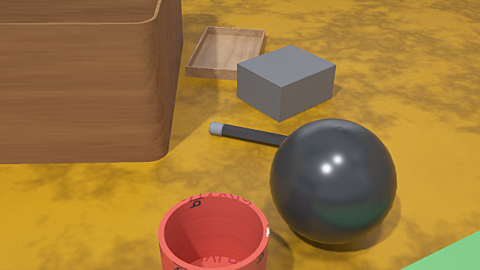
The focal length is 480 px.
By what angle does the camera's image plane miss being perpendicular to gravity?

56 deg

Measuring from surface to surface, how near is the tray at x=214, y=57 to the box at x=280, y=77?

1.2 centimetres

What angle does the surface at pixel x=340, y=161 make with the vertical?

54 deg

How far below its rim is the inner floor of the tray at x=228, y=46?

0.8 centimetres

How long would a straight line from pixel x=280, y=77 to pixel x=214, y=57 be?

11.8 centimetres

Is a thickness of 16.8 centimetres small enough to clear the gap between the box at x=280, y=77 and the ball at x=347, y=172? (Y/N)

N

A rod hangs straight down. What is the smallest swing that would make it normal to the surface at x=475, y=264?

0 deg

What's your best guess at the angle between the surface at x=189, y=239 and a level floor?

88 deg

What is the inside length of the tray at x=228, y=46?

9.6 centimetres

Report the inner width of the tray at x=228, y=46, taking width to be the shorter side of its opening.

5.8 centimetres

